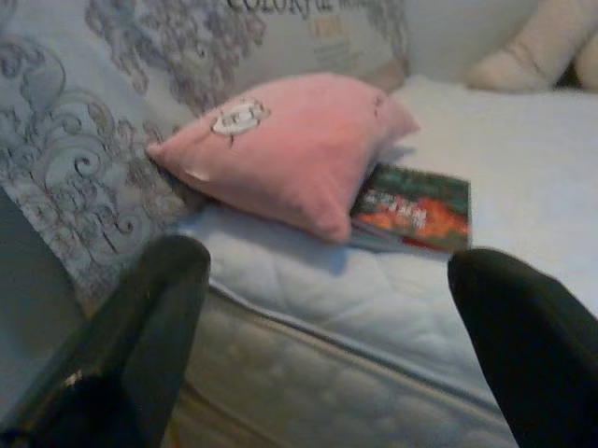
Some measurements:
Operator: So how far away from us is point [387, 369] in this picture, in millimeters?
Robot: I'd say 412 millimeters.
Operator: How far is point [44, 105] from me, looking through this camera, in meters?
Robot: The camera is 0.404 meters from point [44, 105].
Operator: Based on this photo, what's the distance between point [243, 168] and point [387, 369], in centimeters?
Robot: They're about 27.8 centimeters apart.
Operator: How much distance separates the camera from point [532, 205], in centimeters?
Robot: Looks like 53.1 centimeters.
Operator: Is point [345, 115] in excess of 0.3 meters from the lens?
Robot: yes
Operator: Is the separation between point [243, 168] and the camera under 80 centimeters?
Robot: yes
